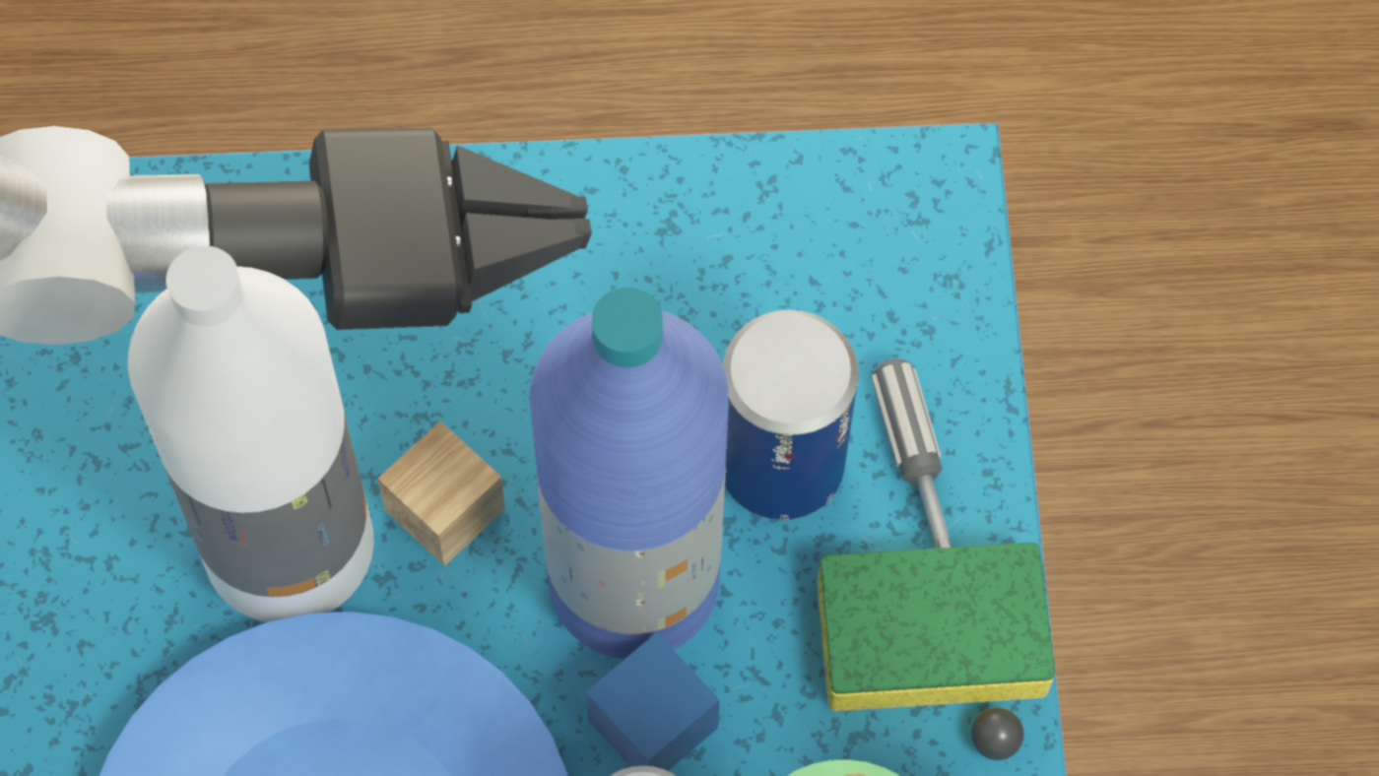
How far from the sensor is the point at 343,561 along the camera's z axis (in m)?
1.468

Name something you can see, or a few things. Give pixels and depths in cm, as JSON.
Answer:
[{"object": "screwdriver", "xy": [911, 436], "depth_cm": 152.4}, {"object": "block", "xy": [442, 492], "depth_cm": 148.6}]

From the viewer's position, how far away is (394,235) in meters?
1.436

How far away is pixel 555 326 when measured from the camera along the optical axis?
5.160 feet

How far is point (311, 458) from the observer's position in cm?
134.3

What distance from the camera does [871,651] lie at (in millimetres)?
1465

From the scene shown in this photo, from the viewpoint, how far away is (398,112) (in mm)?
2553

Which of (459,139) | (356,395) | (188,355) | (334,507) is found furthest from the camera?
(459,139)

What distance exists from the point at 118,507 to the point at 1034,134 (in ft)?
3.982

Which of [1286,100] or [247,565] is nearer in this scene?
[247,565]

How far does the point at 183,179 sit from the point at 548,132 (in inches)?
44.86

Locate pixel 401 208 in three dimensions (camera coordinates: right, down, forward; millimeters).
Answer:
(-141, -88, 1444)

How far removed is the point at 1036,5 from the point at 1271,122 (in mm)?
230

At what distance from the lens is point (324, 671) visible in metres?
1.481

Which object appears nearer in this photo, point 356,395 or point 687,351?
point 687,351

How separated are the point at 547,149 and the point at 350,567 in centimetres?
27.4

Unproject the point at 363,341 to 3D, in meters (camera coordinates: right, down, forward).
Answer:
(-0.173, -0.025, 1.568)

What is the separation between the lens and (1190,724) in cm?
233.5
